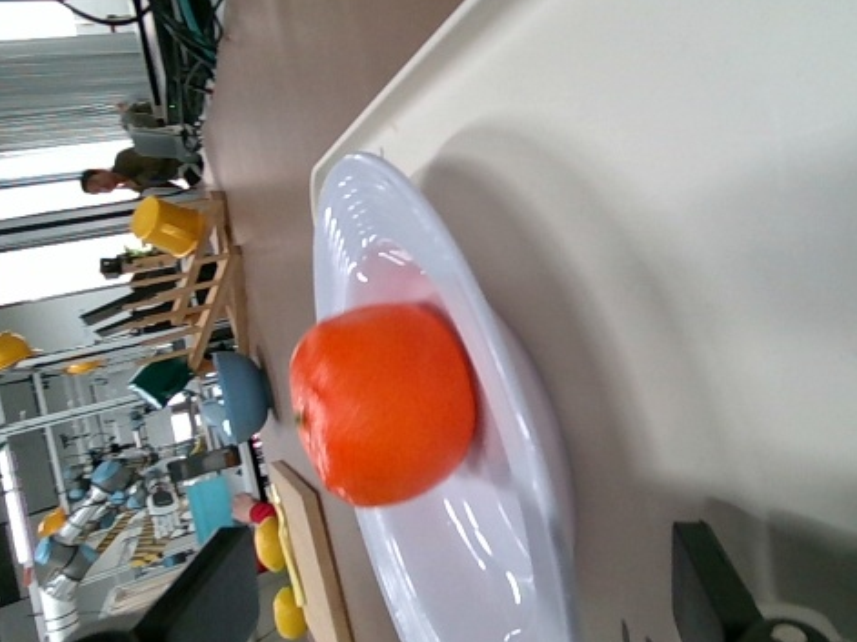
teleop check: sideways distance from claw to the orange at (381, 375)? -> left by 3.3 cm
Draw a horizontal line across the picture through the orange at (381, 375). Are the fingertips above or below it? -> below
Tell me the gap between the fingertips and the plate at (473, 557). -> about 14.2 cm
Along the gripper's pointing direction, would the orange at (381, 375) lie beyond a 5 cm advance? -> yes
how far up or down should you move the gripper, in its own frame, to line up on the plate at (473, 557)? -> down by 7.2 cm
